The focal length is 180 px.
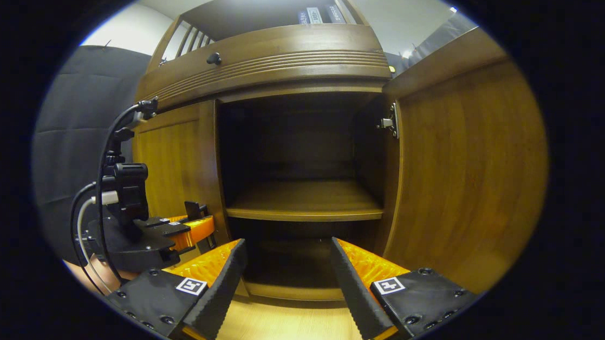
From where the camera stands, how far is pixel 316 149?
22.43 inches

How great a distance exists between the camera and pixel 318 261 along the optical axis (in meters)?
0.473

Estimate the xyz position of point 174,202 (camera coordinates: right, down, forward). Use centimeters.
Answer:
(-25.8, 7.6, 27.6)

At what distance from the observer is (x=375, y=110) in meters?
0.285

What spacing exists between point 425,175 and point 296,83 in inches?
8.60

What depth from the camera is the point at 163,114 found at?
24.7 centimetres

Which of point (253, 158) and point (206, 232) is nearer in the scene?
point (206, 232)

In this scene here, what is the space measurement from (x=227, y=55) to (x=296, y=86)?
149 mm

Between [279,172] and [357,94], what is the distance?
40.9cm

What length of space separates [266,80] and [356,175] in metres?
0.418

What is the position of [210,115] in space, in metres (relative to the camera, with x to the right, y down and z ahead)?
(-0.149, -0.102, 0.243)

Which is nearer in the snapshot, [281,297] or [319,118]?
[281,297]

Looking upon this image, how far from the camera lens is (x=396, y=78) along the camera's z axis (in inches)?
6.84

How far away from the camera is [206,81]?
229 mm

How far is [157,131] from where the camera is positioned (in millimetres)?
254

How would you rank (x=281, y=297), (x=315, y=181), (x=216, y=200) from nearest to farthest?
(x=216, y=200), (x=281, y=297), (x=315, y=181)

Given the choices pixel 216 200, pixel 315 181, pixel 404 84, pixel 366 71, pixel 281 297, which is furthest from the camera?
pixel 315 181

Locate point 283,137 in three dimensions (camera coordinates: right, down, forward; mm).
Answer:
(-62, -123, 568)

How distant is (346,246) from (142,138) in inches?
17.60

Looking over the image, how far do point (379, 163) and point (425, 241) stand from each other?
0.606 ft

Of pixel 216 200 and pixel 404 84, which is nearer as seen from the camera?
pixel 404 84

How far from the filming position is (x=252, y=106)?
0.321m

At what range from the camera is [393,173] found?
230mm
